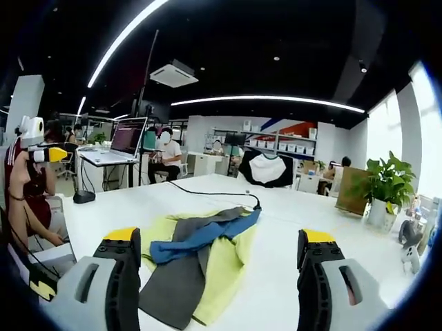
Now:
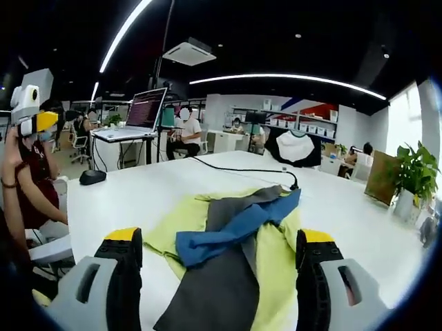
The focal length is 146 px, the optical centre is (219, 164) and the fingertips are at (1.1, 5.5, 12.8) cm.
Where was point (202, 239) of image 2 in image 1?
[168, 246]
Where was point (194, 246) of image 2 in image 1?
[161, 250]
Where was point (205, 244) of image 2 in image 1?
[170, 249]
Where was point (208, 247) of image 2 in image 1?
[172, 252]
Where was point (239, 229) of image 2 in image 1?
[197, 241]
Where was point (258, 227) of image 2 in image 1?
[213, 239]
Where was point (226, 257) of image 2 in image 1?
[184, 259]
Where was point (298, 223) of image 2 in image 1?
[252, 237]
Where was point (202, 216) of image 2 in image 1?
[170, 230]
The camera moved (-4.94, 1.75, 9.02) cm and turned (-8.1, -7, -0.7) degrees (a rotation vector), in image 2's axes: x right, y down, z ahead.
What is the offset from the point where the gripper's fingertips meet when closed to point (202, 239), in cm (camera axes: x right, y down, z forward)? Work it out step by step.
Match in image 1: (168, 246)
Lens distortion: too large to triangulate
Estimated depth ≈ 19.4 cm
Right of the camera ≈ -2.6 cm
Down from the camera ≈ 11.0 cm
From the fingertips = (right, down, depth) - fingertips = (-2.6, 11.0, 19.4) - (1.1, 5.5, 12.8) = (-3.7, 5.5, 6.6) cm
Between the fingers? no
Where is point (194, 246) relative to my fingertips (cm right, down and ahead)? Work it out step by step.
Match in image 1: (161, 250)
Lens distortion: too large to triangulate
Estimated depth ≈ 17.7 cm
Right of the camera ≈ -3.5 cm
Down from the camera ≈ 11.3 cm
From the fingertips = (right, down, depth) - fingertips = (-3.5, 11.3, 17.7) - (1.1, 5.5, 12.8) = (-4.6, 5.8, 4.9) cm
Between the fingers? no
